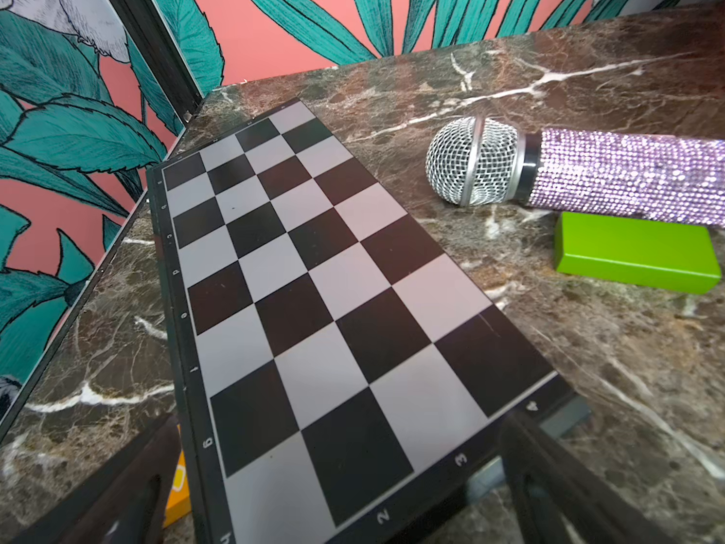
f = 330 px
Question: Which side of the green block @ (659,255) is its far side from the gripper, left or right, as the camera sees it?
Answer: Right.

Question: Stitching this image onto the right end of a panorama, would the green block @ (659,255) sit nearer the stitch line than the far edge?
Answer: No.

